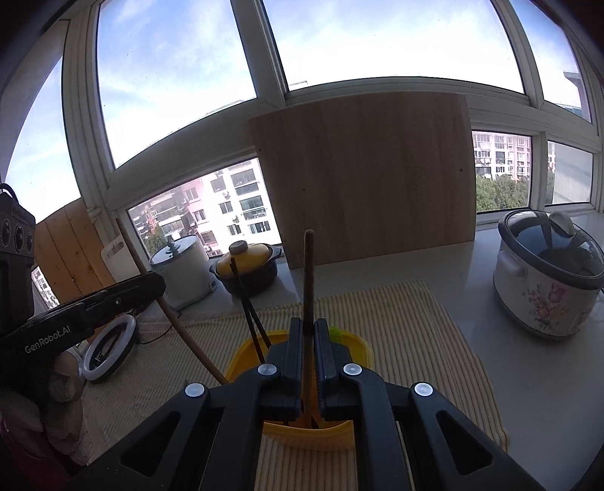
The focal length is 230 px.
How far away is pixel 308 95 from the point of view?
484 mm

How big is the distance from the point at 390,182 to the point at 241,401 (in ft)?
1.818

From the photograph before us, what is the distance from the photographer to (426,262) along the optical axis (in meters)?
0.528

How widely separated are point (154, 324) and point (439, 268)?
770 mm

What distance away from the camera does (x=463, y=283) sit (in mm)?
427

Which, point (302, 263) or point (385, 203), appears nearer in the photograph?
point (385, 203)

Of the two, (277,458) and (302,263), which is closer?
(277,458)

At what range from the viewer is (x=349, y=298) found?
0.475 m

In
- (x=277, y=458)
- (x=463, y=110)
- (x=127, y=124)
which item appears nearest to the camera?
(x=277, y=458)

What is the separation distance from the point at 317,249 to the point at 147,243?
2.241 feet

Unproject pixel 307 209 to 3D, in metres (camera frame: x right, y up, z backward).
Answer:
(0.009, 0.130, -0.564)

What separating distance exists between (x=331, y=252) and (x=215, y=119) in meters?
0.479

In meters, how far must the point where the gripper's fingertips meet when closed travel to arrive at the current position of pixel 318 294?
0.401

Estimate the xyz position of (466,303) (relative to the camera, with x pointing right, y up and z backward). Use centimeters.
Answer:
(32.7, -8.3, -37.8)

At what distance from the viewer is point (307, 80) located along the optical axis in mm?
485

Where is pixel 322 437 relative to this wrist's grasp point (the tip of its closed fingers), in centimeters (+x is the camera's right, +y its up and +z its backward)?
(1.4, -10.2, -1.7)

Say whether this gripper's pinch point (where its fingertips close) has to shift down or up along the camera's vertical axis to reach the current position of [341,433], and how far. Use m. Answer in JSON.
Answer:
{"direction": "down", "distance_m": 0.098}

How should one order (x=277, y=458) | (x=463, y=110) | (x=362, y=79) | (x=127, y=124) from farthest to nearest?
(x=127, y=124) → (x=362, y=79) → (x=463, y=110) → (x=277, y=458)

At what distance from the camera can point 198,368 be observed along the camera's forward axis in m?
0.395

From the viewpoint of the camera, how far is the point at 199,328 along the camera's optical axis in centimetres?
49.9

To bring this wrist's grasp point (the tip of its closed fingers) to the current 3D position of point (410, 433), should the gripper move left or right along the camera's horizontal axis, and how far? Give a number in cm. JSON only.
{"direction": "right", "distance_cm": 3.4}

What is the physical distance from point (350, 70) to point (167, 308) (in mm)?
675

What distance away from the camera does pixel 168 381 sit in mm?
371

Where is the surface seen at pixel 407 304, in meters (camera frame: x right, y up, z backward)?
(0.202, -0.083, -0.418)

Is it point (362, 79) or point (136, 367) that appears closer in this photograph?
point (136, 367)

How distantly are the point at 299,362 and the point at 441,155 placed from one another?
1.931ft

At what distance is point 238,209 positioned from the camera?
689mm
